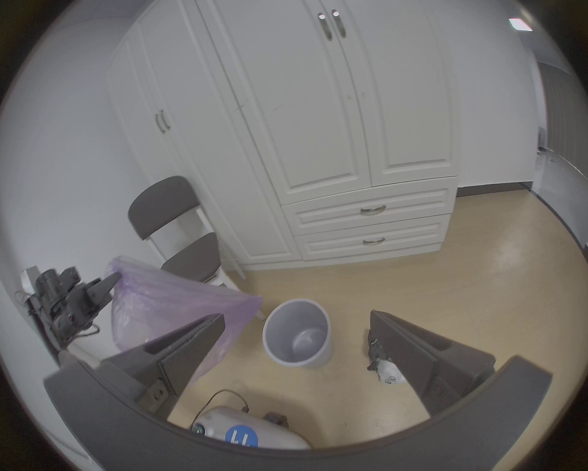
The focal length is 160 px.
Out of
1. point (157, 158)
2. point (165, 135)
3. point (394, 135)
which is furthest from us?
point (157, 158)

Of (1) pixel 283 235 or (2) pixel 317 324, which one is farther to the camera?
(1) pixel 283 235

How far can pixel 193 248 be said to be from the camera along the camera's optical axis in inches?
28.27

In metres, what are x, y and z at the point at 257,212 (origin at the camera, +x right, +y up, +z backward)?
(-0.181, 0.114, -0.771)

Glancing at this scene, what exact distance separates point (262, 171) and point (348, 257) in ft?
2.047

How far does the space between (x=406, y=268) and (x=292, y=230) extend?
0.638m

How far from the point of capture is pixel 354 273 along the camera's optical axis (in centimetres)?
82.4

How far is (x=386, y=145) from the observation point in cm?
46.9

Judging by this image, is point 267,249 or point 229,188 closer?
point 229,188

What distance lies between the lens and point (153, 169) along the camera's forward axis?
69.3 cm

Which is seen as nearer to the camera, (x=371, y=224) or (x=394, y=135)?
(x=394, y=135)

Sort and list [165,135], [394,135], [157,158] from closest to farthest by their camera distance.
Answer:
1. [394,135]
2. [165,135]
3. [157,158]

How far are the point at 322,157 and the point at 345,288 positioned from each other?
0.624m

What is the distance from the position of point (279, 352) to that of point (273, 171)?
0.686 metres

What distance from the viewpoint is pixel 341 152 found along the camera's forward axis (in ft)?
1.718

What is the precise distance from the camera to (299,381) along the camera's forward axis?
0.494 m

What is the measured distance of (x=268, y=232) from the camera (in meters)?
0.839

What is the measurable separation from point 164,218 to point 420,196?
1198mm

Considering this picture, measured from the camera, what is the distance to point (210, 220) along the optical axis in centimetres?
86.4

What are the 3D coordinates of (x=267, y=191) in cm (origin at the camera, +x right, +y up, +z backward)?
(-11.9, 19.6, -68.4)

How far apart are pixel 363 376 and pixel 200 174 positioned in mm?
1116

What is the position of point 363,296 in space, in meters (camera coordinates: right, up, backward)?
(0.334, -0.292, -0.701)

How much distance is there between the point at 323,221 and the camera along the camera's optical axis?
731 mm
